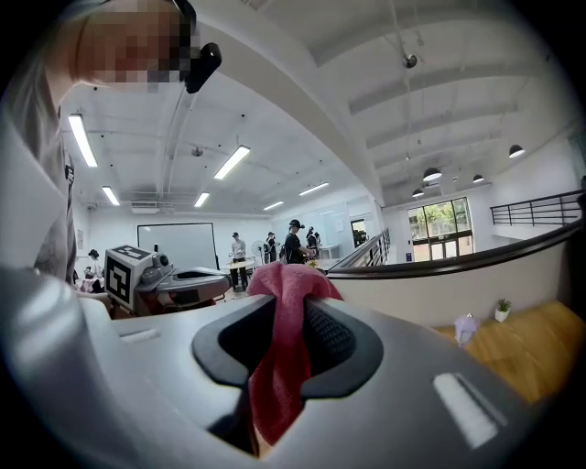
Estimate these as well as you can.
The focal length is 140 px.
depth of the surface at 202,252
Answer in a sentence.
It's 2.05 meters away.
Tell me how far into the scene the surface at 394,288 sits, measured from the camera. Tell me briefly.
Maybe 0.50 meters.
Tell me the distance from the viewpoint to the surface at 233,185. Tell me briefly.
Estimated at 5.11 meters.
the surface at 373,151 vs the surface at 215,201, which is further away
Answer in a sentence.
That would be the surface at 215,201.
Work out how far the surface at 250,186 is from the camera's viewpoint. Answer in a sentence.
The camera is 5.48 meters from the surface at 250,186.
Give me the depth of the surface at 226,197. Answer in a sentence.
Its depth is about 5.89 meters.
